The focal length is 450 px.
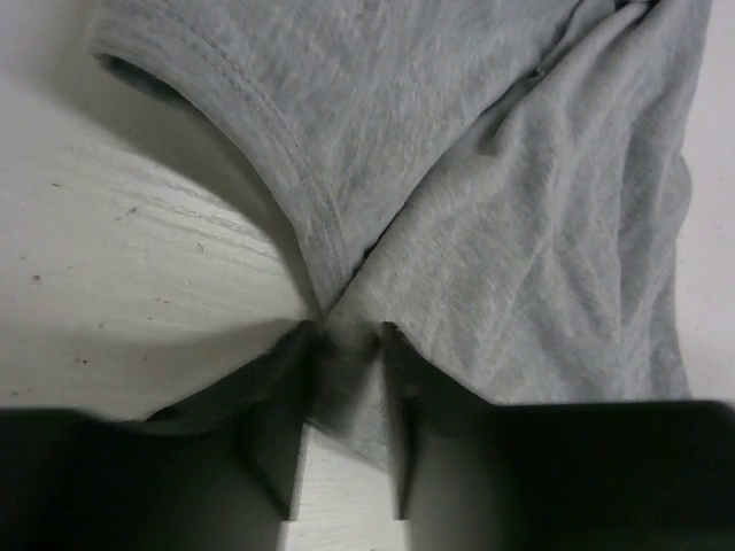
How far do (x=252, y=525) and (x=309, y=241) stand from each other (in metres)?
0.087

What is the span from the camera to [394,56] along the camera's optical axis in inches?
6.09

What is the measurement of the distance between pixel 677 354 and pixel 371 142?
0.312m

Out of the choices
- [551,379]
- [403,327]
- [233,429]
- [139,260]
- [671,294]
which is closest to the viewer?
[233,429]

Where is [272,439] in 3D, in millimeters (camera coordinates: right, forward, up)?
(-16, 84, -30)

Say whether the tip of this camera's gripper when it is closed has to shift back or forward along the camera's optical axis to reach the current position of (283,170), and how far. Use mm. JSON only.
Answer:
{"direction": "back", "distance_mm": 19}

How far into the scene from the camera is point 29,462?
0.032 m

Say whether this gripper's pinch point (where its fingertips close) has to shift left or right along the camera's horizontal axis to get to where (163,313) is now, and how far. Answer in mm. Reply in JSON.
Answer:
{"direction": "left", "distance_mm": 51}

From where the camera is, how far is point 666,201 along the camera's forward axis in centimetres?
28.7

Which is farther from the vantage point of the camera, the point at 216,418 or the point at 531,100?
the point at 531,100

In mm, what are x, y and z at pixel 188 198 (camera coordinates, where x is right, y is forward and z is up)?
(-49, 127, 24)

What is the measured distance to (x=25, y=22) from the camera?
0.335ft

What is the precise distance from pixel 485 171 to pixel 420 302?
62 millimetres

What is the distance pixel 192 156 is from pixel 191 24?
1.31 inches

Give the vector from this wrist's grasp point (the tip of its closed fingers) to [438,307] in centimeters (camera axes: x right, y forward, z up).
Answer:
(3.7, 3.4, 0.6)

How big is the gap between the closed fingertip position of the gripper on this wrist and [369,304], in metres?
0.015

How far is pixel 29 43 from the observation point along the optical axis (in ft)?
0.338

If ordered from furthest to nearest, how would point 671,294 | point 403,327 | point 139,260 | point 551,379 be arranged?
point 671,294
point 551,379
point 403,327
point 139,260

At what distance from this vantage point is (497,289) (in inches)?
7.82

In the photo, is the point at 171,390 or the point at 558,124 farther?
the point at 558,124

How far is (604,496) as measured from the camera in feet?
0.097

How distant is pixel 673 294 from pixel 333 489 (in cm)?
29.4

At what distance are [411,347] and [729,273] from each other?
429 millimetres

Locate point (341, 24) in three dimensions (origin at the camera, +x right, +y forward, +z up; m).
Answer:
(-0.005, 0.137, 0.080)

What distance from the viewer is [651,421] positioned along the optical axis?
3.3cm

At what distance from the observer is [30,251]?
108 millimetres

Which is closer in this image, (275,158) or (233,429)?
(233,429)
